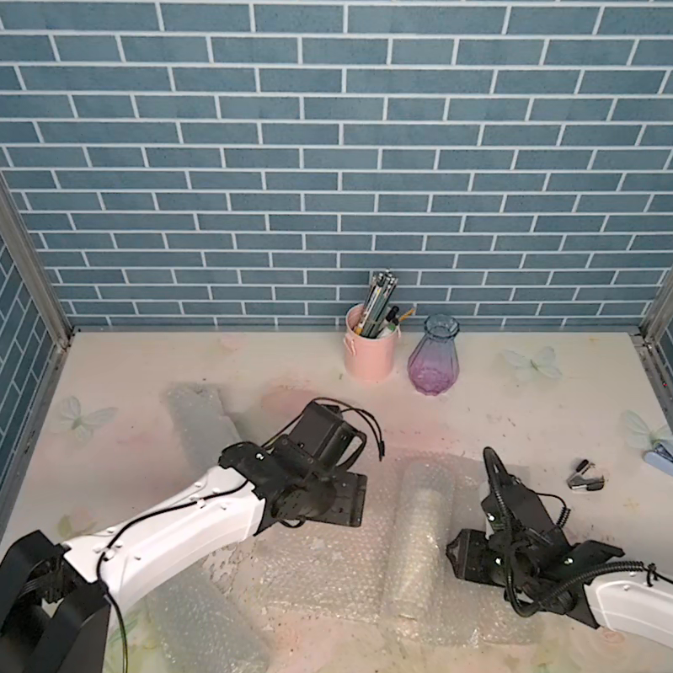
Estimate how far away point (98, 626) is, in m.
0.434
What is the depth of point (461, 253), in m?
1.132
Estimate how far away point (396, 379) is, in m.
1.160
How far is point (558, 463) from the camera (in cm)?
103.7
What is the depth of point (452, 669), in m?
0.835
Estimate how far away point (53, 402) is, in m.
1.133
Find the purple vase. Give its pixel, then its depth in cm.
(435, 360), 107.3 cm
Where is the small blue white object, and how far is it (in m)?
(664, 456), 1.031 m
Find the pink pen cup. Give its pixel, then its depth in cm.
(369, 358), 112.3 cm
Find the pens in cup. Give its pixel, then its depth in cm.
(379, 317), 110.1 cm
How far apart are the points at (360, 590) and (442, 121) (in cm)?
71.0
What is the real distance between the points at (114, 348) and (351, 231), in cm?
52.2
